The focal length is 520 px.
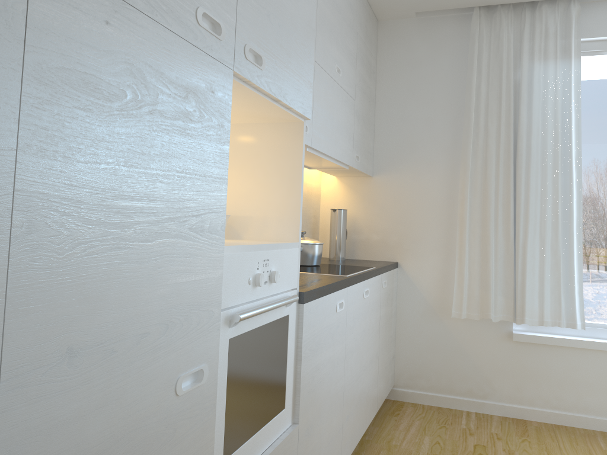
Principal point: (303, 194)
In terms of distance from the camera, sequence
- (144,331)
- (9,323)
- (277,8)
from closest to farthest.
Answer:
(9,323), (144,331), (277,8)

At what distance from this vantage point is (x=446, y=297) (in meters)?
3.57

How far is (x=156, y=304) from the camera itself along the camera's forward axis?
1.00 m

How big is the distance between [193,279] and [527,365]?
116 inches

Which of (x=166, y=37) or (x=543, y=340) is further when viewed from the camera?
(x=543, y=340)

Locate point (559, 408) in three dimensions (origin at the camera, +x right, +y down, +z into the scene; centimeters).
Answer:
(161, 135, 330)

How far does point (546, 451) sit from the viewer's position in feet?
9.44

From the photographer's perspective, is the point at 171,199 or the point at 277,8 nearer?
the point at 171,199

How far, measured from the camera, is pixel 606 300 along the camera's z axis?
3.33m

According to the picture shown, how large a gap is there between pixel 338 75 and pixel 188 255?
1.99m

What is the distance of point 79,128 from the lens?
80 centimetres

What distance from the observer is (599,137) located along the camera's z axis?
3.41 metres

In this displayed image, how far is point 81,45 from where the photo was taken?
2.64 ft

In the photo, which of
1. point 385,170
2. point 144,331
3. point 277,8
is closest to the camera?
point 144,331

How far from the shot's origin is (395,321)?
3653 mm

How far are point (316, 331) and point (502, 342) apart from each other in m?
1.99

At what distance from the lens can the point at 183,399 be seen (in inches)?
43.2

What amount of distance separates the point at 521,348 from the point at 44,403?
3.26 meters

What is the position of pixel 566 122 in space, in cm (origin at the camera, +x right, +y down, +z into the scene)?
(168, -46, 335)

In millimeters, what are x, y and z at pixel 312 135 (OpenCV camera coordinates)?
(41, -279, 2482)

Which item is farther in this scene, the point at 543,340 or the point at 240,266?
the point at 543,340

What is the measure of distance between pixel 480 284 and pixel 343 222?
0.99m

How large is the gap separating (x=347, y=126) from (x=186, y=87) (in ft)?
6.79
